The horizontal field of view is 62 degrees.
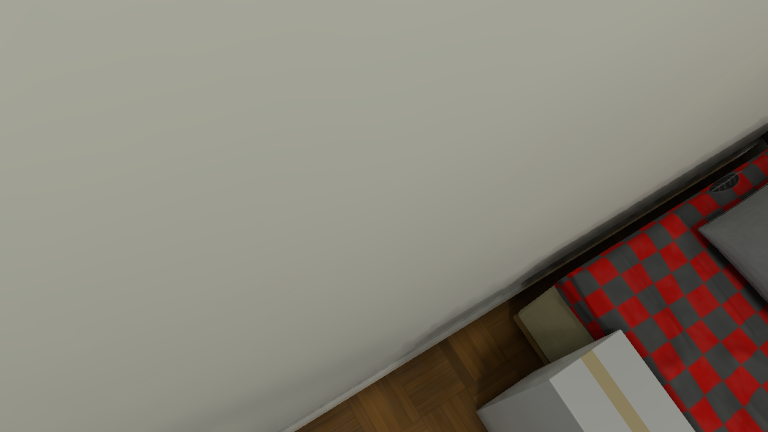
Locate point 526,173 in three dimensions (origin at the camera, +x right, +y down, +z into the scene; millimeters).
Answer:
(127, -38, 568)

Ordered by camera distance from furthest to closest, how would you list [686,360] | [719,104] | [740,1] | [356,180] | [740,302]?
[740,302]
[686,360]
[719,104]
[740,1]
[356,180]

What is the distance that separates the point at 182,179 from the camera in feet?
0.784

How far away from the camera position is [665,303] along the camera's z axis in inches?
54.06

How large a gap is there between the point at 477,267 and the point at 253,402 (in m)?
0.365

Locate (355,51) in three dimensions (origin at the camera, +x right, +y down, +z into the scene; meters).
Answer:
(-0.010, -0.059, 0.230)

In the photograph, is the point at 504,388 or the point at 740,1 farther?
the point at 504,388

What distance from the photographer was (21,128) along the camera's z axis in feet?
0.554

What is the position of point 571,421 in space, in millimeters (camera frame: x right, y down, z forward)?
(360, 395, 1225)

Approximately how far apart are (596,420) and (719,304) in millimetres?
425

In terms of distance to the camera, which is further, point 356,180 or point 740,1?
point 740,1

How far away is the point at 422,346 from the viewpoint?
5.195 ft

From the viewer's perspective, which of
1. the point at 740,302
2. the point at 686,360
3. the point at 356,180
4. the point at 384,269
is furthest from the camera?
the point at 740,302

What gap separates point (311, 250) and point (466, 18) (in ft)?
0.651

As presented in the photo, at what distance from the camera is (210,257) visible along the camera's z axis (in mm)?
321

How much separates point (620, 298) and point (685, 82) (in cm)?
82.8

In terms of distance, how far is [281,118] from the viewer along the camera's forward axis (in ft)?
0.791

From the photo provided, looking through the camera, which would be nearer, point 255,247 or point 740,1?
point 255,247

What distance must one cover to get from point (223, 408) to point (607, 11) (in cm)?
61.0

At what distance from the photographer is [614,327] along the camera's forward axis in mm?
1339

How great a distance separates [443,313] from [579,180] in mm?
540

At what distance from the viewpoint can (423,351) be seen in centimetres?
166.4

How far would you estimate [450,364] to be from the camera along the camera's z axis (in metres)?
1.679
